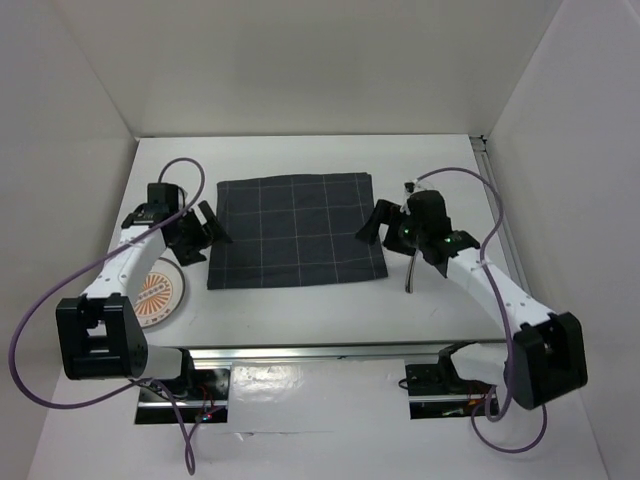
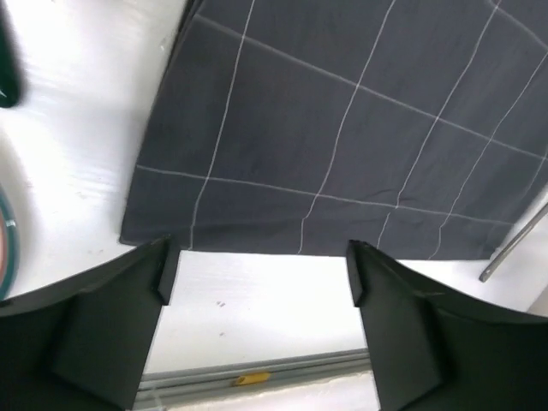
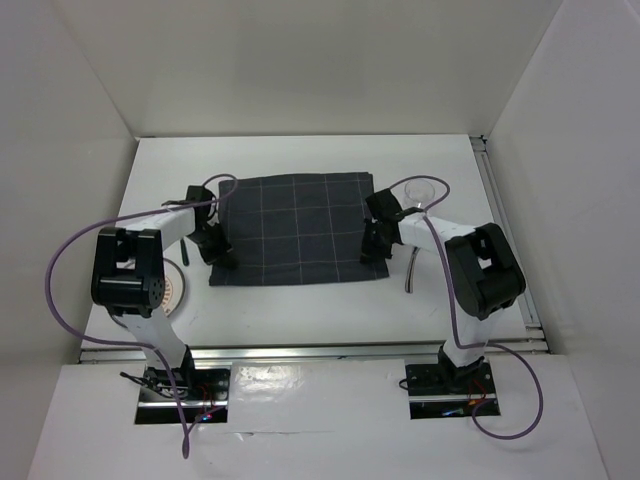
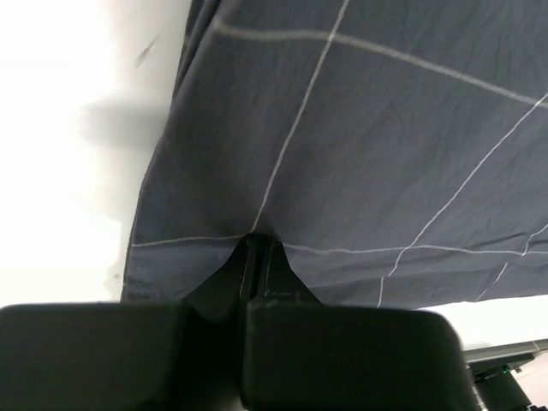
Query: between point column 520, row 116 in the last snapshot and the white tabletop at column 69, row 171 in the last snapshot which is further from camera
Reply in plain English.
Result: Of point column 520, row 116 in the last snapshot and the white tabletop at column 69, row 171 in the last snapshot, the more distant from the viewpoint is point column 520, row 116 in the last snapshot.
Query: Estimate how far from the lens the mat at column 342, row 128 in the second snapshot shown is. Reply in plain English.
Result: The depth of the mat at column 342, row 128 in the second snapshot shown is 25.8 cm.
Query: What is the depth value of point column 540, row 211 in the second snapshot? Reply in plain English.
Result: Point column 540, row 211 in the second snapshot lies at roughly 48.8 cm from the camera.
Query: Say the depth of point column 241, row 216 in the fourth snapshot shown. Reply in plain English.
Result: Point column 241, row 216 in the fourth snapshot shown has a depth from the camera of 13.2 cm.
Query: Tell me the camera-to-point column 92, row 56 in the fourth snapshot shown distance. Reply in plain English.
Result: Point column 92, row 56 in the fourth snapshot shown is at a depth of 8.1 cm.
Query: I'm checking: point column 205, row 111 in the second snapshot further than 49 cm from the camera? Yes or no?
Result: No
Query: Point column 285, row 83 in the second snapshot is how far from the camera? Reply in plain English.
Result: Along the camera's viewing axis, point column 285, row 83 in the second snapshot is 21.6 cm out.
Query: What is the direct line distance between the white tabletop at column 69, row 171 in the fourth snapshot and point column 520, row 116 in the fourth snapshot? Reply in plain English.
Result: The white tabletop at column 69, row 171 in the fourth snapshot and point column 520, row 116 in the fourth snapshot are 16.7 cm apart.
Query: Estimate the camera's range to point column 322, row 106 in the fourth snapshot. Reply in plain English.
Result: Seen from the camera, point column 322, row 106 in the fourth snapshot lies at a depth of 11.0 cm.
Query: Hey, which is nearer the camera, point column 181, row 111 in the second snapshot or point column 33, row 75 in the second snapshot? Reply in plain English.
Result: Of the two, point column 181, row 111 in the second snapshot and point column 33, row 75 in the second snapshot, the one nearest the camera is point column 33, row 75 in the second snapshot.
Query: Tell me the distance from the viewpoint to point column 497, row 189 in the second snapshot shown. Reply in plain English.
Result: The camera sees point column 497, row 189 in the second snapshot shown at a depth of 40.2 cm.
